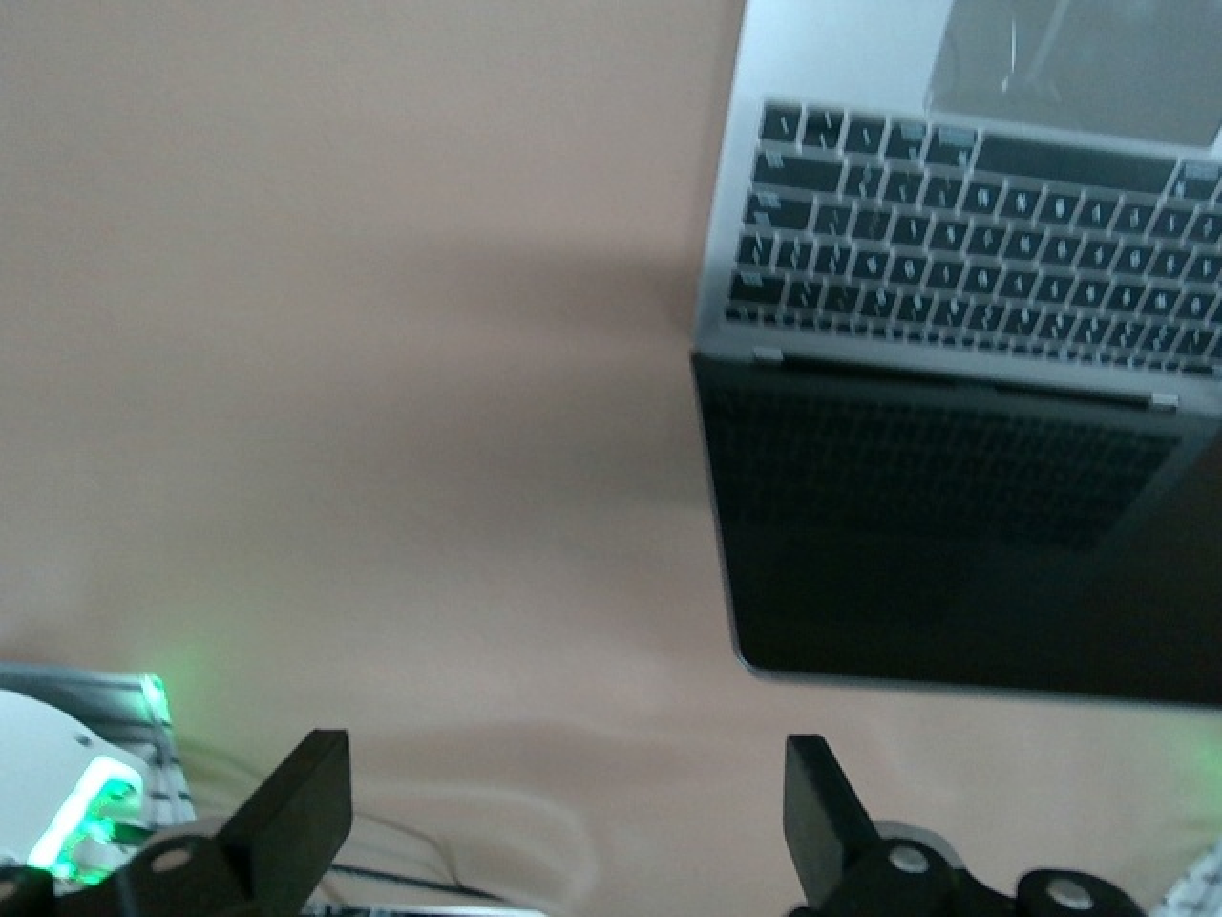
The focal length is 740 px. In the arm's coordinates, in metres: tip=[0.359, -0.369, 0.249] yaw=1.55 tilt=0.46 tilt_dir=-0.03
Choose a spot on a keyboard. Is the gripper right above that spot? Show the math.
Keyboard: at (892, 228)
Spot straight below the gripper: (594, 336)
Offset right in the image ~ 0.143 m
Offset up in the image ~ 0.052 m
Image right, in the arm's axes = (cos(yaw), sin(yaw)) = (cos(1.55), sin(1.55)) = (0.021, 1.000)
Image up, in the arm's axes = (-sin(yaw), cos(yaw)) = (-1.000, 0.021)
Move = offset right * image right + offset up * image up = 0.143 * (0.021, 1.000) + 0.052 * (-1.000, 0.021) = (-0.049, 0.144) m
New position = tip + move = (0.359, -0.369) + (-0.049, 0.144) = (0.310, -0.225) m
Length of the move = sqrt((-0.049)**2 + 0.144**2) = 0.152 m
Lined up (within 0.02 m)? 0.152 >= 0.02, so no
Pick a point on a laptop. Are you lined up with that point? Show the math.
Laptop: at (957, 362)
Spot straight below the gripper: (594, 336)
Offset right in the image ~ 0.188 m
Offset up in the image ~ -0.017 m
Image right, in the arm's axes = (cos(yaw), sin(yaw)) = (cos(1.55), sin(1.55)) = (0.021, 1.000)
Image up, in the arm's axes = (-sin(yaw), cos(yaw)) = (-1.000, 0.021)
Move = offset right * image right + offset up * image up = 0.188 * (0.021, 1.000) + (-0.017) * (-1.000, 0.021) = (0.021, 0.188) m
New position = tip + move = (0.359, -0.369) + (0.021, 0.188) = (0.380, -0.181) m
Length of the move = sqrt(0.021**2 + 0.188**2) = 0.189 m
Lined up (within 0.02 m)? 0.189 >= 0.02, so no
